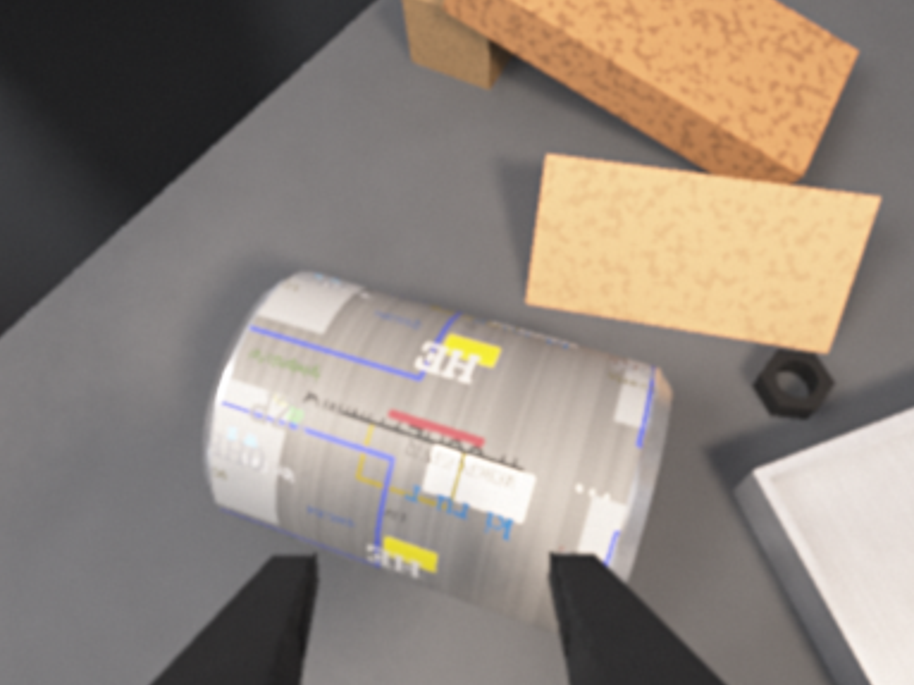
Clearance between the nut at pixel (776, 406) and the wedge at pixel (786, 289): 0.5 centimeters
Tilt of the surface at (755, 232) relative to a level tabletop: 52°
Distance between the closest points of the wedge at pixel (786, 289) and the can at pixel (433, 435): 4.0 centimeters
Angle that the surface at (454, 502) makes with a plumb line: 58°
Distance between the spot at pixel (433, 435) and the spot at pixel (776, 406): 12.3 centimeters
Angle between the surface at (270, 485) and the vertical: 38°
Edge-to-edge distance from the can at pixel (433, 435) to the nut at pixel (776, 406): 4.3 centimeters
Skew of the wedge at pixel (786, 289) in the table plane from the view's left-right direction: 12°
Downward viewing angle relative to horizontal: 66°
